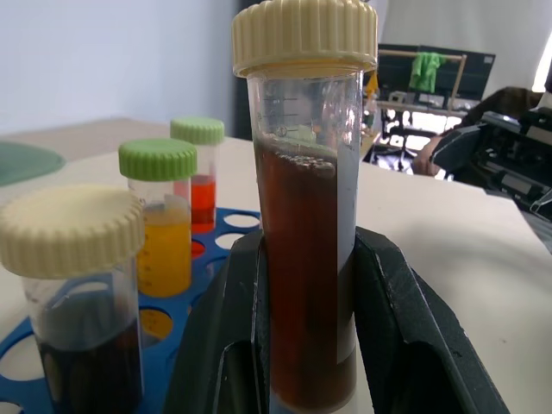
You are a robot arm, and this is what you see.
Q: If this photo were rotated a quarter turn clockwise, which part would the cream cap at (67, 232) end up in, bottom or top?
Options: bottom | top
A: top
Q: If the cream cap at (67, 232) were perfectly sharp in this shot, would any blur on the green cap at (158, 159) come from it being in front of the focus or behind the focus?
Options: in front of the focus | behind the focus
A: behind the focus
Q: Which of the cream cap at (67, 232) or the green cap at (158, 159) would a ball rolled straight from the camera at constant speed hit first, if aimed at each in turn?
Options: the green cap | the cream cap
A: the cream cap
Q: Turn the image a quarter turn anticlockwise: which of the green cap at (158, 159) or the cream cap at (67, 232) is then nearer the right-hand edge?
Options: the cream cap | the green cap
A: the cream cap
